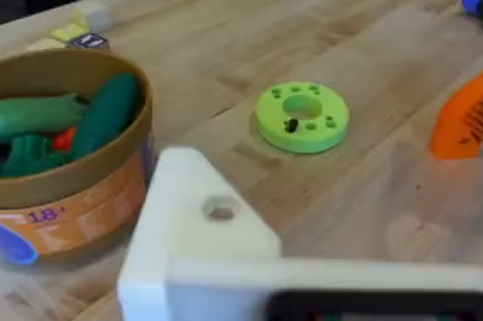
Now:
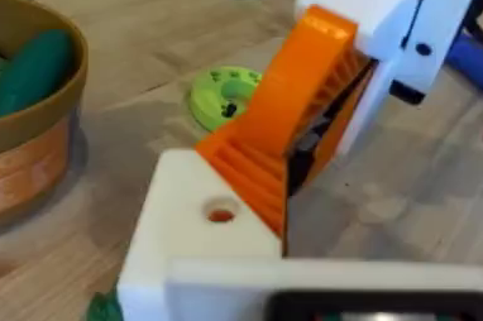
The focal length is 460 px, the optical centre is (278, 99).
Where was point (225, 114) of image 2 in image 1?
[289, 129]
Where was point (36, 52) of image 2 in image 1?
[107, 96]
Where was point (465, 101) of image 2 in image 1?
out of view
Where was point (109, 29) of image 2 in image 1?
[178, 62]
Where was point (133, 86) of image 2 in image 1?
[202, 113]
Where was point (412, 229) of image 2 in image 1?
out of view
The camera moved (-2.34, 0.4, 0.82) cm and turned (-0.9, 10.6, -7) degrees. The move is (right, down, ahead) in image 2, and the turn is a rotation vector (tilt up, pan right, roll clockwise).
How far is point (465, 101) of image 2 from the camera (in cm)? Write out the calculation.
In image 1: out of view, so can't triangulate
Depth: about 55.9 cm
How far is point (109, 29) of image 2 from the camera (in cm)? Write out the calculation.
In image 1: (178, 62)
Lens distortion: small
With the camera's turn undone = (178, 62) rotated by (0.9, -10.6, 7) degrees = (90, 34)
Disparity in x = 90 - 109 = -19 px
Pixels from centre = 90 - 278 = -188 px
Depth = (focal length * move right - pixels from centre * move ahead) / disparity = (460 * (-2.34) - (-188) * 0.82) / (-19) = (-1076.4 - (-154.16)) / (-19) = -922.24 / (-19) = 48.5 cm
